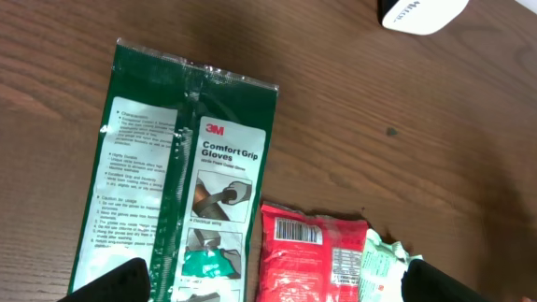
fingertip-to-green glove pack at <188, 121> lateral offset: Left 2.8 inches.
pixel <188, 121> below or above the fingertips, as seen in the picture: Above.
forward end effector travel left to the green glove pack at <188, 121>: 6.9 inches.
